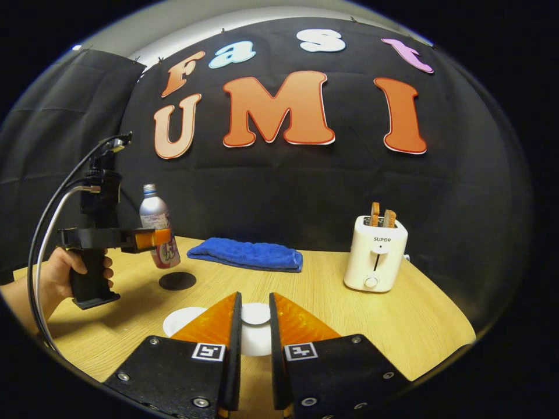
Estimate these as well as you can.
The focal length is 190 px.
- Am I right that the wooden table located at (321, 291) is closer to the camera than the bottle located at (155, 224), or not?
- No.
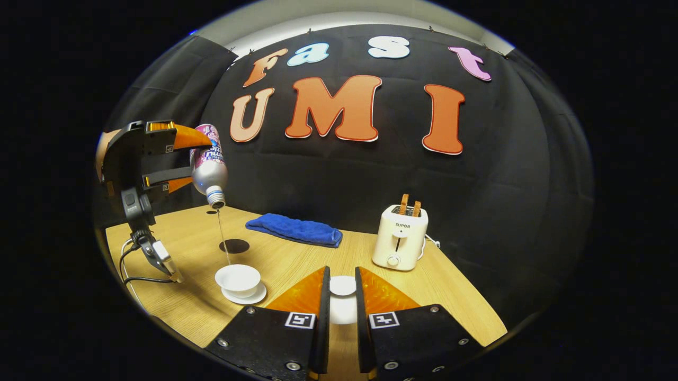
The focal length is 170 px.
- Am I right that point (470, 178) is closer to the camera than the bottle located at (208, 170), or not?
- No.
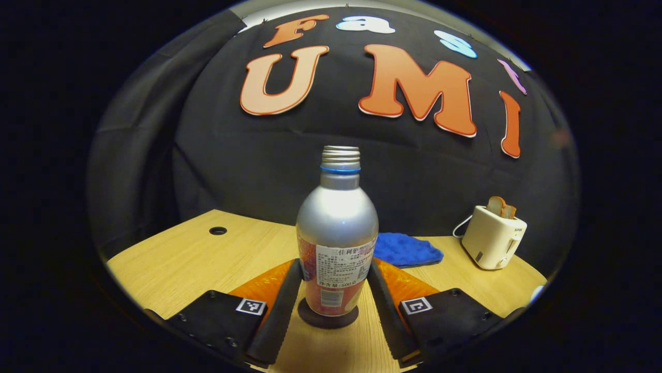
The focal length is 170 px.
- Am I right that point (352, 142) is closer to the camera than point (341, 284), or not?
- No.
